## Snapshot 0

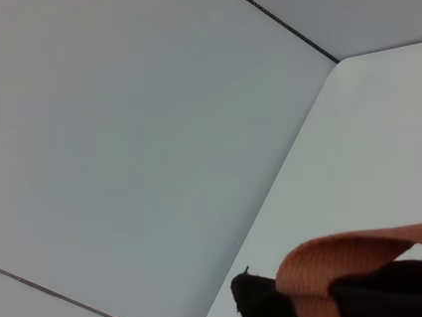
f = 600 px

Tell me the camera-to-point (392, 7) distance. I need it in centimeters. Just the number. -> 58.7
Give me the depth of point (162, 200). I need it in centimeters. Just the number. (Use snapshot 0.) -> 69.6
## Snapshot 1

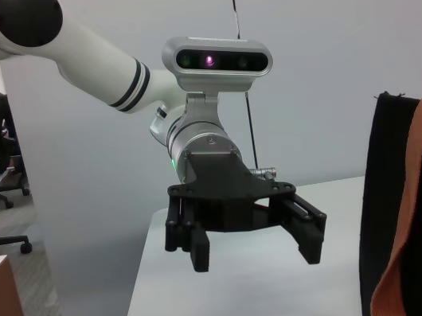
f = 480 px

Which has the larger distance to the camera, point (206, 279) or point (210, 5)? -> point (210, 5)
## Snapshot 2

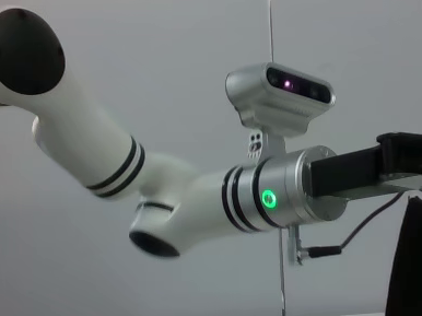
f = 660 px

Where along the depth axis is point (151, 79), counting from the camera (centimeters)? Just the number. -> 83.1
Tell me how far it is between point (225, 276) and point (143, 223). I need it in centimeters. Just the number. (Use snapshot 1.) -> 32.2
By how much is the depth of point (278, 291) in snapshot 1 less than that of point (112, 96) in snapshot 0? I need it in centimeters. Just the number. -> 14.7
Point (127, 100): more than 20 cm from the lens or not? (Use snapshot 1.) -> yes
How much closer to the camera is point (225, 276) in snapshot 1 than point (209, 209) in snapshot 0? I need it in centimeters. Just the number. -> 14.6
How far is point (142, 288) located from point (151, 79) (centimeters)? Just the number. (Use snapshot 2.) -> 26.3
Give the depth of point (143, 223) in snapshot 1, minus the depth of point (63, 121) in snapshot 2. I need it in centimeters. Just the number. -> 36.4
